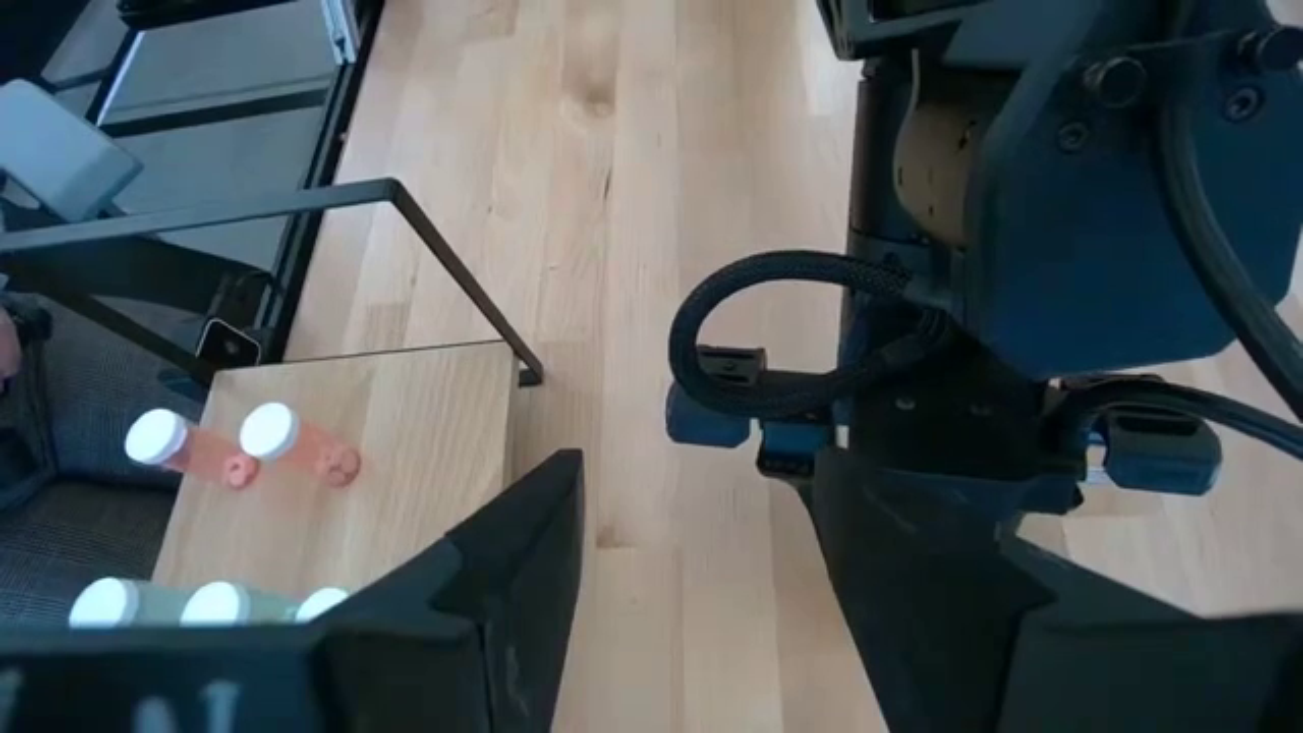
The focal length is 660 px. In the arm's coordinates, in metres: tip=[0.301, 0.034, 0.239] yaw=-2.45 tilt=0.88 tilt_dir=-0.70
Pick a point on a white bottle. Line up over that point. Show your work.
White bottle: at (115, 603)
Going straight down, the gripper lands at: (784, 642)
Error right in the picture ≈ -0.281 m
Error up in the picture ≈ 0.010 m
Picture right, in the arm's axes = (cos(yaw), sin(yaw)) = (cos(-2.45), sin(-2.45)) = (-0.770, -0.638)
Picture up, in the arm's axes = (-sin(yaw), cos(yaw)) = (0.638, -0.770)
Move = error right · picture right + error up · picture up = -0.281 · (-0.770, -0.638) + 0.010 · (0.638, -0.770) = (0.223, 0.172) m
New position = tip + move = (0.301, 0.034) + (0.223, 0.172) = (0.524, 0.206) m
Distance to move = √(0.223² + 0.172²) = 0.282 m
Lined up to begin with (within 0.02 m)? 0.282 ≥ 0.02, so no
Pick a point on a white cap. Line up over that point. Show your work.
White cap: at (269, 430)
Going straight down, the gripper lands at: (784, 642)
Error right in the picture ≈ -0.225 m
Error up in the picture ≈ 0.085 m
Picture right, in the arm's axes = (cos(yaw), sin(yaw)) = (cos(-2.45), sin(-2.45)) = (-0.770, -0.638)
Picture up, in the arm's axes = (-sin(yaw), cos(yaw)) = (0.638, -0.770)
Move = error right · picture right + error up · picture up = -0.225 · (-0.770, -0.638) + 0.085 · (0.638, -0.770) = (0.227, 0.078) m
New position = tip + move = (0.301, 0.034) + (0.227, 0.078) = (0.528, 0.112) m
Distance to move = √(0.227² + 0.078²) = 0.240 m
Lined up to begin with (within 0.02 m)? 0.240 ≥ 0.02, so no
